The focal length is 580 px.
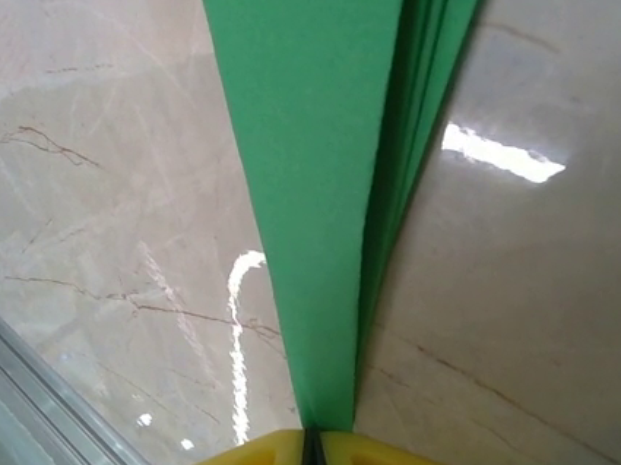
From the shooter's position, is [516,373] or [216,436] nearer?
[516,373]

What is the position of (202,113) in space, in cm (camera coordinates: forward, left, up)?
(7.9, 1.5, 1.6)

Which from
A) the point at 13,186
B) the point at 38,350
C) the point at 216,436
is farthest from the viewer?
the point at 38,350

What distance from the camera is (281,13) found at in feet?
0.202

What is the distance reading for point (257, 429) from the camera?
4.21 inches

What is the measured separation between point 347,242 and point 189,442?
0.287 ft

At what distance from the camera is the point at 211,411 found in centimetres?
11.8

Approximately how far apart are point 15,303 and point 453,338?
16.7cm

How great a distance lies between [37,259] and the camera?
15.3cm

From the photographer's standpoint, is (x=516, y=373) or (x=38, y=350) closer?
(x=516, y=373)

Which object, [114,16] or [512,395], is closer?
[512,395]

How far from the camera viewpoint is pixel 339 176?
0.065 meters

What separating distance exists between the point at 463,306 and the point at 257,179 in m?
0.031

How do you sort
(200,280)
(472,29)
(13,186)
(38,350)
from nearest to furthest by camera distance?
(472,29)
(200,280)
(13,186)
(38,350)

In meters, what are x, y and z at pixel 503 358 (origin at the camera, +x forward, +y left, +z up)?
(0.061, -0.021, -0.014)

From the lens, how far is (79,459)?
0.221 meters

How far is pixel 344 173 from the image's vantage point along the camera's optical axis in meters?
0.065

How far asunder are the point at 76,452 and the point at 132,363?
10.6 cm

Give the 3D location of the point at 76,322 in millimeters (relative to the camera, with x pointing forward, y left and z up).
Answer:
(153, 63, -24)

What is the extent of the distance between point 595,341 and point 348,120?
0.107 ft

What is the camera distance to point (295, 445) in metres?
0.081

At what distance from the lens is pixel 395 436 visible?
3.14 inches
